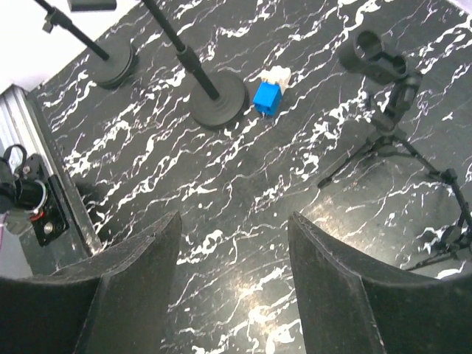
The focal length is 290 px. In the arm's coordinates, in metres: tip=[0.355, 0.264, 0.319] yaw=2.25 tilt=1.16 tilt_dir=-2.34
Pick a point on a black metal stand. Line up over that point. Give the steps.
Black metal stand: pixel (218, 102)
Going straight down, the gripper lands at: (291, 247)
Gap right in the image ~ -0.111 m
Gap up in the image ~ 0.244 m
Image right, in the arm's axes = (cos(yaw), sin(yaw)) = (cos(2.25), sin(2.25)) = (-0.628, 0.778)
Image up, in the arm's axes = (-sin(yaw), cos(yaw)) = (-0.778, -0.628)
Move = gap right * image right + gap up * image up = -0.111 * (-0.628, 0.778) + 0.244 * (-0.778, -0.628) = (-0.120, -0.240) m
Target = tip + move = (0.355, 0.264) + (-0.120, -0.240) = (0.235, 0.024) m
Distance to move = sqrt((-0.120)**2 + (-0.240)**2) = 0.268 m
Lined up before the move (within 0.02 m)? 0.268 >= 0.02, so no
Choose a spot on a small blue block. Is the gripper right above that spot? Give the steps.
Small blue block: pixel (268, 97)
Going straight down, the gripper lands at: (291, 247)
Gap right in the image ~ -0.022 m
Gap up in the image ~ 0.230 m
Image right, in the arm's axes = (cos(yaw), sin(yaw)) = (cos(2.25), sin(2.25)) = (-0.628, 0.778)
Image up, in the arm's axes = (-sin(yaw), cos(yaw)) = (-0.778, -0.628)
Move = gap right * image right + gap up * image up = -0.022 * (-0.628, 0.778) + 0.230 * (-0.778, -0.628) = (-0.165, -0.162) m
Target = tip + move = (0.355, 0.264) + (-0.165, -0.162) = (0.190, 0.102) m
Distance to move = sqrt((-0.165)**2 + (-0.162)**2) = 0.231 m
Lined up (within 0.02 m)? 0.231 >= 0.02, so no
